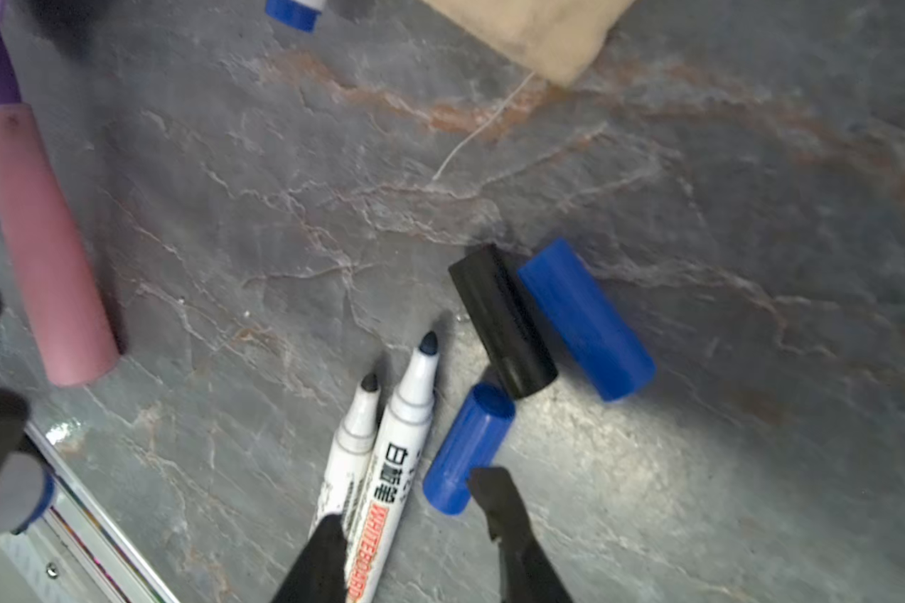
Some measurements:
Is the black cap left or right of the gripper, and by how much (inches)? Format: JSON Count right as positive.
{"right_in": 0.8}

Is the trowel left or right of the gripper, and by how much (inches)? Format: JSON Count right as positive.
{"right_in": -5.4}

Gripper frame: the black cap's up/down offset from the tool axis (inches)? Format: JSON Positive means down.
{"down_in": -1.0}

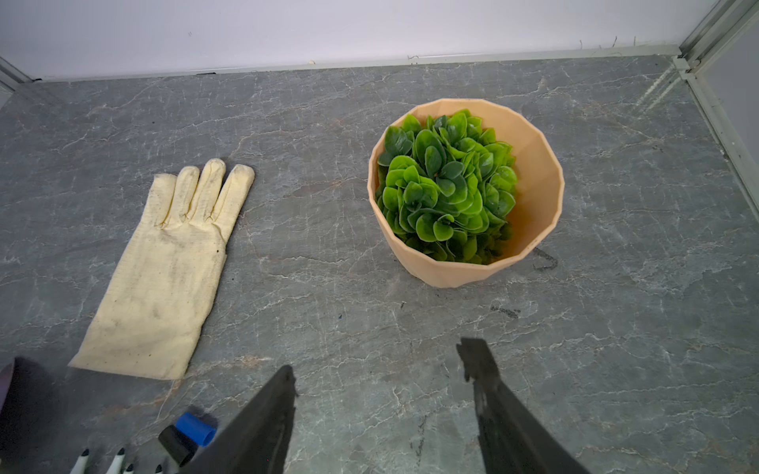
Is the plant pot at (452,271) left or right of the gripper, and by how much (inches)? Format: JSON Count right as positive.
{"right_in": 1.8}

